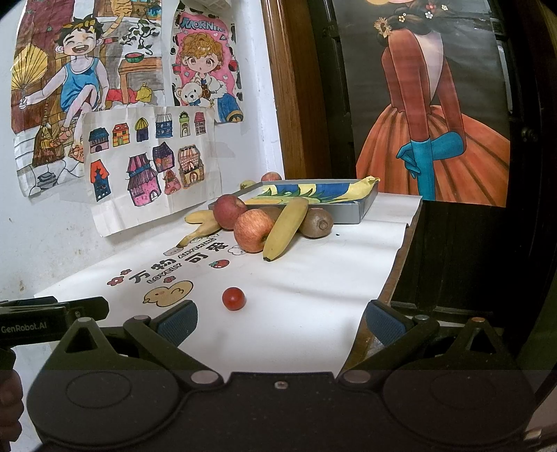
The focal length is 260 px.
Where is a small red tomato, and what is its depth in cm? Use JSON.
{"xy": [233, 298], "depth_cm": 26.6}
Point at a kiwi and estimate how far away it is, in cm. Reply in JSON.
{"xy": [316, 223], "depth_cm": 40.8}
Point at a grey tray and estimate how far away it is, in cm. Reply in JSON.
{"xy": [362, 209], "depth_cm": 45.1}
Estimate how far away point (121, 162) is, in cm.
45.3
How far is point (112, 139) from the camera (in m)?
0.423
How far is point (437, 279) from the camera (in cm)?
92.1
